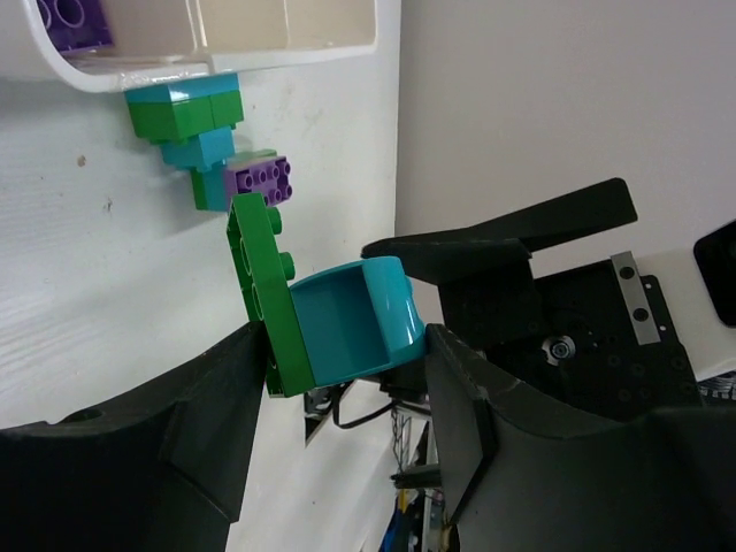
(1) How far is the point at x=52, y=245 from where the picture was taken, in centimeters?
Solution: 21.8 cm.
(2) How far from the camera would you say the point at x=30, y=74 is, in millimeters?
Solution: 130 mm.
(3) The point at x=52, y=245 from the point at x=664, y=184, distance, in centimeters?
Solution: 74.6 cm.
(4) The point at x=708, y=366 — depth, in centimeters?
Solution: 20.1 cm.
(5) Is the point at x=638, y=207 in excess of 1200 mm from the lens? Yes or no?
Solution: No.
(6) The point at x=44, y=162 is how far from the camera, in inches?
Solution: 8.2 in.
